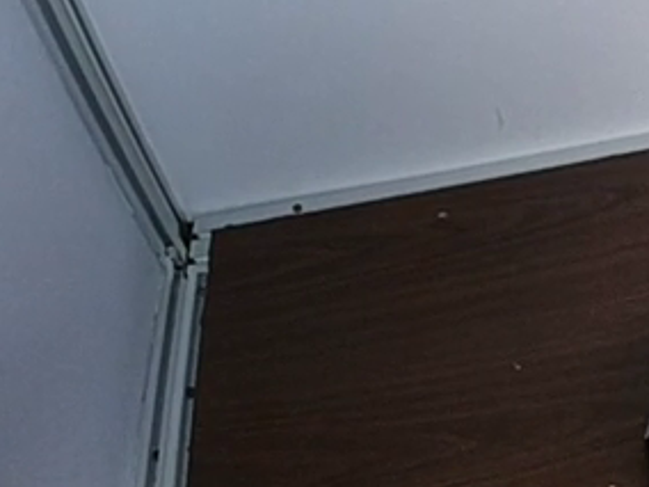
> Estimate depth: the surface at column 531, row 186. Give it in cm. Roughly is fine. Return JSON.
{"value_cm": 62}
> Camera distance of the surface at column 266, row 449, in cm? Roughly is fine. Return JSON.
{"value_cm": 51}
> Does the surface at column 35, row 266 fall at a range of less than 100 cm from the camera? Return JSON.
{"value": true}
> Can you tell if the surface at column 538, row 307 is more than 100 cm away from the camera? Return JSON.
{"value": false}
> Along the viewing direction, how far away is the surface at column 538, row 58, in cm? Roughly is fine. Return JSON.
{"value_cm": 59}
